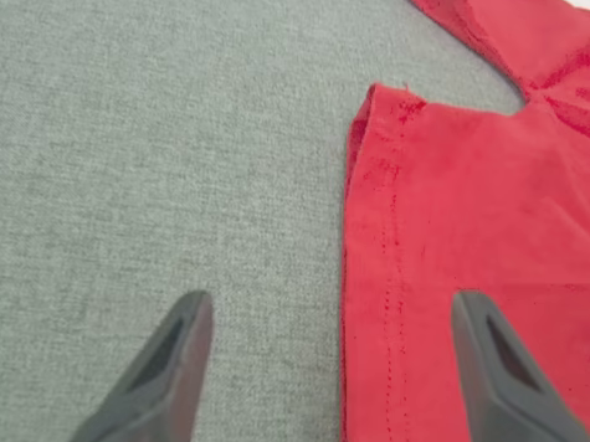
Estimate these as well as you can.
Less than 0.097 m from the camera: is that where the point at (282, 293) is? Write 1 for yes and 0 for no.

0

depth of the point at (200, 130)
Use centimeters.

Somewhere near 19.5 cm.

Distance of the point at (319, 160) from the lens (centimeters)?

I'd estimate 20.0 cm.

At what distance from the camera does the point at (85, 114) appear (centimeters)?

Depth: 18.8 cm.

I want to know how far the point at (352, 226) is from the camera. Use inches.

Its depth is about 7.2 in.

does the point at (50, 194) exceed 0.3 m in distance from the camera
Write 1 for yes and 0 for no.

0

